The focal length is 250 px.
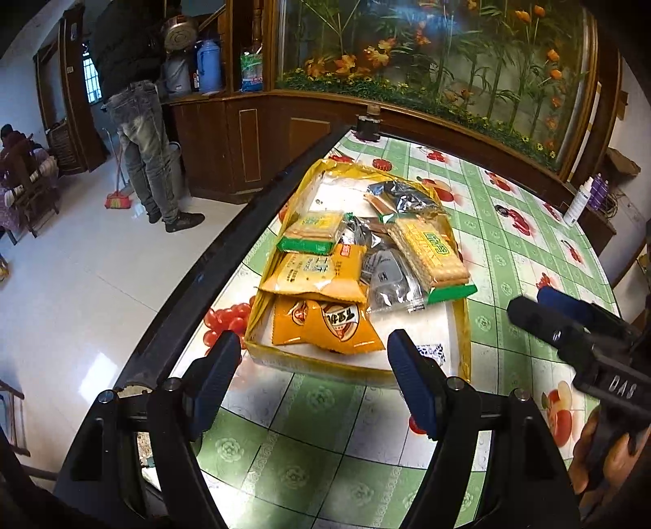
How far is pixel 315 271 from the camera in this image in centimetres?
19.7

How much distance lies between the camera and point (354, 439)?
0.519 ft

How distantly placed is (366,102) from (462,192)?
936 mm

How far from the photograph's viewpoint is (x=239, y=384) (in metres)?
0.18

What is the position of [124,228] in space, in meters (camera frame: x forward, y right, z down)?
(1.466, -1.410, -0.282)

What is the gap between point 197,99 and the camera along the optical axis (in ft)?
3.69

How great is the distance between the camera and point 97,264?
1.23m

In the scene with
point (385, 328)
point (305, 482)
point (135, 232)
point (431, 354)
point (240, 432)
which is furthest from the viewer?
point (135, 232)

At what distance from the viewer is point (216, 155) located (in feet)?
4.64

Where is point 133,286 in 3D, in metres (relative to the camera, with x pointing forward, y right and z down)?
(1.141, -1.014, 0.110)

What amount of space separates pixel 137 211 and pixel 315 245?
2010mm

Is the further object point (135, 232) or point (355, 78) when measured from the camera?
point (135, 232)

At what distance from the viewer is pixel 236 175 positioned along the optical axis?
1497 millimetres

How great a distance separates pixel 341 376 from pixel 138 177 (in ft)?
5.47

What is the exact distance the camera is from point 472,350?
8.26 inches

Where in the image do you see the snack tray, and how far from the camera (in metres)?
[464, 325], 0.197 metres

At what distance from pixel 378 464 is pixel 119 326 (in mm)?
1337

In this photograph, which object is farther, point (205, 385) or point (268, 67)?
point (268, 67)
